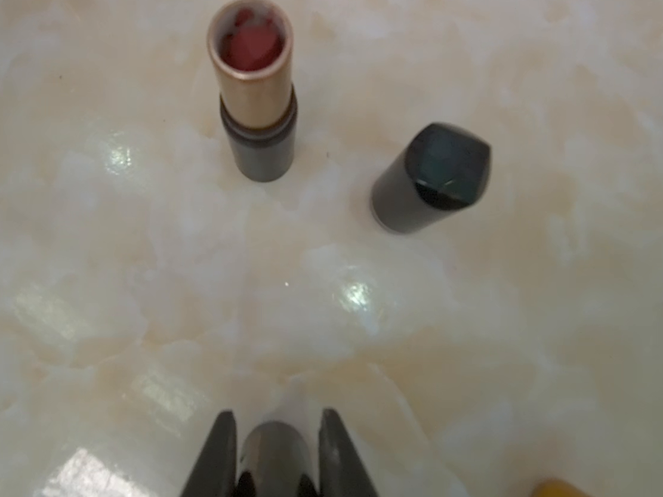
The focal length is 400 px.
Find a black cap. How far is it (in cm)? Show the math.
Position in the image: (430, 184)
Edge pixels: (400, 154), (462, 209)
Span in the image = √((462 - 400)² + (209 - 154)²) = 83 px
Real span ≈ 1.8 cm
Depth = focal length × real span / span in the image = 400 × 1.8 / 83 = 8.7 cm
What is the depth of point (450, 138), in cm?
9.4
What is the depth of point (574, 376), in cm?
12.1
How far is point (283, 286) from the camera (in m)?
0.13
